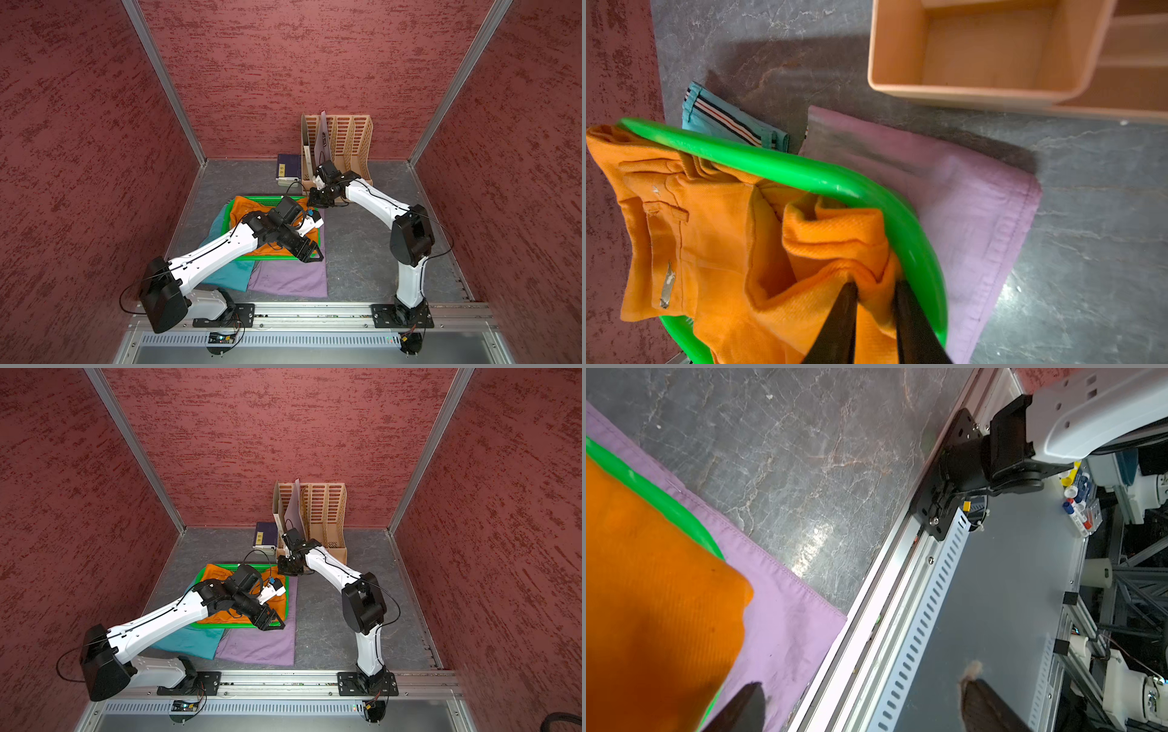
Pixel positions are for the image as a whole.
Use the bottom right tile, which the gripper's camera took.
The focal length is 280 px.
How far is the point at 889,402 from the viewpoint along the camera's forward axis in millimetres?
349

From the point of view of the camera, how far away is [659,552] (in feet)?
0.312

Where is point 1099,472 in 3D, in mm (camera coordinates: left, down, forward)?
(-623, -206, 816)

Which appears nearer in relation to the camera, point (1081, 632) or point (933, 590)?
point (933, 590)

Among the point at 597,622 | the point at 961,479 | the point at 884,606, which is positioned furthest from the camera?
the point at 961,479

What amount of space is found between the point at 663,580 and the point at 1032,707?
665 millimetres

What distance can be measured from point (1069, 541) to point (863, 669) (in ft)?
2.113

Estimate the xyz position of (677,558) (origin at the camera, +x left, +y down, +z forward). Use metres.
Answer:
(0.071, 0.003, 0.098)

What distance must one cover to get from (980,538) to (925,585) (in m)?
0.148

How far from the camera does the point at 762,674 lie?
9.23 inches

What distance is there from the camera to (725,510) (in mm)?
231

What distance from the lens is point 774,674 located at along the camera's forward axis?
0.240 m

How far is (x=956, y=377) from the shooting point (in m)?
0.440

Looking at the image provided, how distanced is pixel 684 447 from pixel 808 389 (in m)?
0.131

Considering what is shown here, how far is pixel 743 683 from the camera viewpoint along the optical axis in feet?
0.737

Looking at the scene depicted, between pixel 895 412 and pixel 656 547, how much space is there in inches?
12.77

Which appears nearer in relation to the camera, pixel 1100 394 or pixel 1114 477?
pixel 1100 394

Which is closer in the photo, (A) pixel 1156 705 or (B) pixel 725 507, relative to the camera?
(B) pixel 725 507

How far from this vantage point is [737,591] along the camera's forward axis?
110 mm

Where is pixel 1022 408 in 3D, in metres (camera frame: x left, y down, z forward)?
(-0.146, -0.135, 0.287)

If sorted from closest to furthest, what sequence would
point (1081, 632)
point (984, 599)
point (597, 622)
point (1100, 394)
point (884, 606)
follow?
1. point (597, 622)
2. point (1100, 394)
3. point (884, 606)
4. point (984, 599)
5. point (1081, 632)

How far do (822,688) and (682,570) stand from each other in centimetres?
22.7

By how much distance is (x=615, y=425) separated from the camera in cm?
18.4
